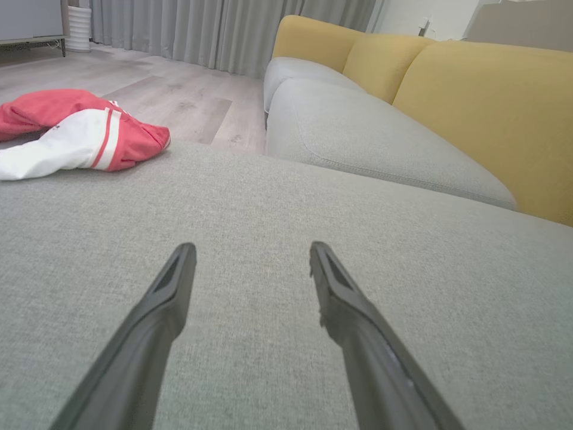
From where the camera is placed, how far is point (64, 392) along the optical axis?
0.12 metres

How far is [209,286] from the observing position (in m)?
0.19

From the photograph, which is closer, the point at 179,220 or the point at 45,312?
the point at 45,312

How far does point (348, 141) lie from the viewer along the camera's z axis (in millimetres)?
692

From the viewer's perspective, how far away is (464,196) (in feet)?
2.27

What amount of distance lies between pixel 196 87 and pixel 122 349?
2669mm

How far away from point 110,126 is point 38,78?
6.732ft

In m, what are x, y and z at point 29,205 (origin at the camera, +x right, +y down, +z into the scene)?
(-0.210, -0.008, 0.212)

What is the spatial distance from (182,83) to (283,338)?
263.7 centimetres

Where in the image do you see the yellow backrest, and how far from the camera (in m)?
(513, 113), 0.869 m

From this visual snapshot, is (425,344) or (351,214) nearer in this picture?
(425,344)

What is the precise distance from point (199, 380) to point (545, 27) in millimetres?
1680

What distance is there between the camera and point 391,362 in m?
0.06

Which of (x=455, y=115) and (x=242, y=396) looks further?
(x=455, y=115)

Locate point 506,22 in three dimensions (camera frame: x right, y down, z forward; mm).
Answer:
(980, -860, 1393)

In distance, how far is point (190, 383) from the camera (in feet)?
0.47

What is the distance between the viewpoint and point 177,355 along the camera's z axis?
153mm

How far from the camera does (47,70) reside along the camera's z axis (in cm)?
182.8

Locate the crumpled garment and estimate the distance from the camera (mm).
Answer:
[71,132], 277 mm
